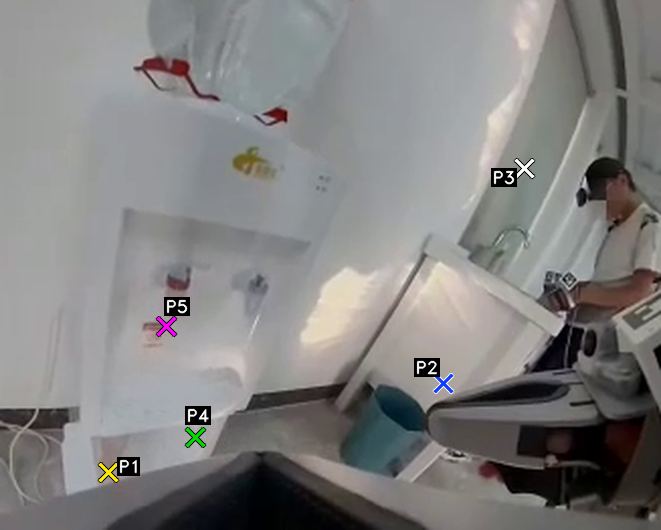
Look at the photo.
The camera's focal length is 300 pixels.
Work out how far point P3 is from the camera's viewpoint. 67.6 inches
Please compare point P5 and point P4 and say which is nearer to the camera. Point P5
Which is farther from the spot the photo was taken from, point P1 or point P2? Point P2
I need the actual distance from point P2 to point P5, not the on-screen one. 39.0 inches
